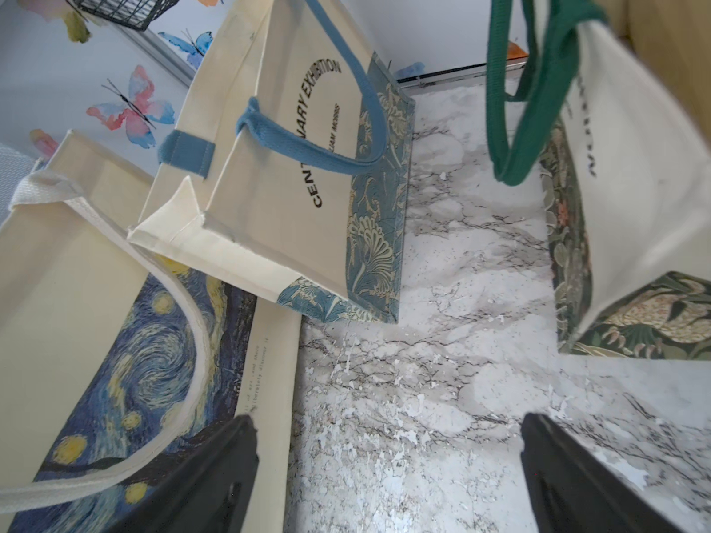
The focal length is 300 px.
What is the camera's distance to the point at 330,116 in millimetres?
329

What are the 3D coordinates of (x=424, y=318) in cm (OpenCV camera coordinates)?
(8.3, 5.7, 34.4)

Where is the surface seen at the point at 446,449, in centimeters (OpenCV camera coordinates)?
(9.0, 16.7, 28.7)

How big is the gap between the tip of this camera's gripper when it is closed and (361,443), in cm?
27.7

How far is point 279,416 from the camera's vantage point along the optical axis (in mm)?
365

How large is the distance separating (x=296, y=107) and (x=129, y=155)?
59.3 cm

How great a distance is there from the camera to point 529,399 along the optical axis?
261 millimetres

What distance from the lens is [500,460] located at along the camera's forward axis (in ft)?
0.849

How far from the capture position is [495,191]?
0.346 m

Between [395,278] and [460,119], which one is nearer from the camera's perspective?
[395,278]

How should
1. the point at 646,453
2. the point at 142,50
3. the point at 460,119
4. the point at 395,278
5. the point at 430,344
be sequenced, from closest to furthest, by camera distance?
the point at 646,453 → the point at 430,344 → the point at 395,278 → the point at 460,119 → the point at 142,50

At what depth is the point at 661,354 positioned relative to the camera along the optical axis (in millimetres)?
210

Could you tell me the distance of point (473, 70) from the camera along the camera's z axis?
1.423 feet

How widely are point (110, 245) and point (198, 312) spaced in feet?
0.300

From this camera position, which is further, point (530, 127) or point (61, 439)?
point (61, 439)

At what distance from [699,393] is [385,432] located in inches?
10.59

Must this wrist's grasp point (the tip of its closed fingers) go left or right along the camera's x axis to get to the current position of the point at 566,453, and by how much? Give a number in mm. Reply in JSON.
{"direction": "right", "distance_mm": 43}

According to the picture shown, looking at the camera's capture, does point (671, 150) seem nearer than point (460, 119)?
Yes

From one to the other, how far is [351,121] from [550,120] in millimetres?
266

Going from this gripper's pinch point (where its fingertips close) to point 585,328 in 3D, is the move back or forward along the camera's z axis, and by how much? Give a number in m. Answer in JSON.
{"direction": "forward", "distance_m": 0.090}

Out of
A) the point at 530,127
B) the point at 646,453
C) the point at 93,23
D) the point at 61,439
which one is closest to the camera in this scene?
the point at 530,127

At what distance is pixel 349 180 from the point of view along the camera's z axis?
0.346 metres

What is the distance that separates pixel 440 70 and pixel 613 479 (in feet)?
1.788

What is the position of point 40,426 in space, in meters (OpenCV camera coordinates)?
(-0.220, 0.105, 0.232)

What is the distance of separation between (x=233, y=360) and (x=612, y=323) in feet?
1.187

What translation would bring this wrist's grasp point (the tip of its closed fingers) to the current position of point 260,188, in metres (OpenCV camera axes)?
(-0.078, -0.104, 0.132)

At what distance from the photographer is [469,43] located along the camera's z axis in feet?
1.366
